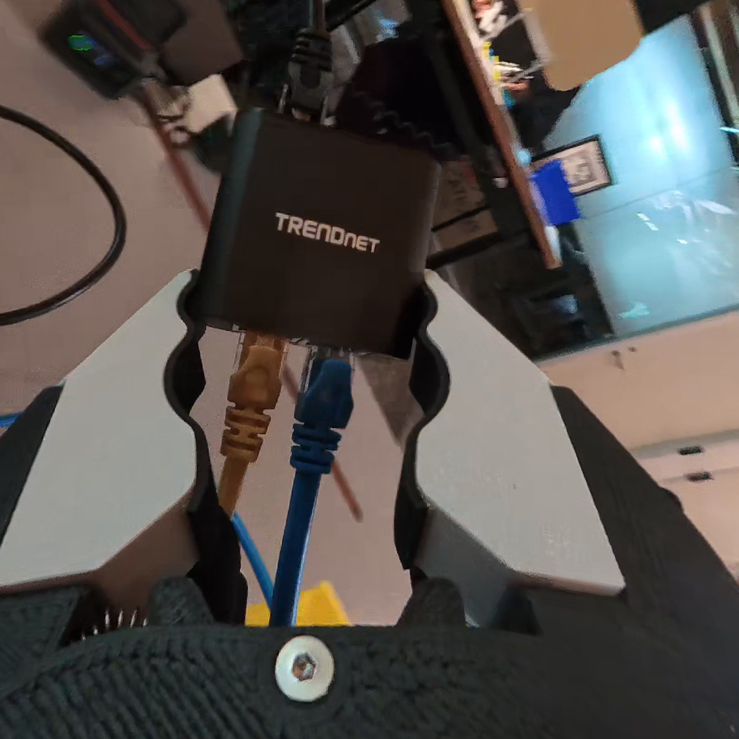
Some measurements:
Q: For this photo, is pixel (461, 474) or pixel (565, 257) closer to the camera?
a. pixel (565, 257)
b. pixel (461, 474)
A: b.
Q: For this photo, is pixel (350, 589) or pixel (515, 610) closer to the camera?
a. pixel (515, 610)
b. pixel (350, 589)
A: a.
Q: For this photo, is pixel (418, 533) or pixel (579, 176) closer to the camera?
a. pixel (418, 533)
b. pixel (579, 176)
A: a.
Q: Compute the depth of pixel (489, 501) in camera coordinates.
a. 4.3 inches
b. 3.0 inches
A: b.
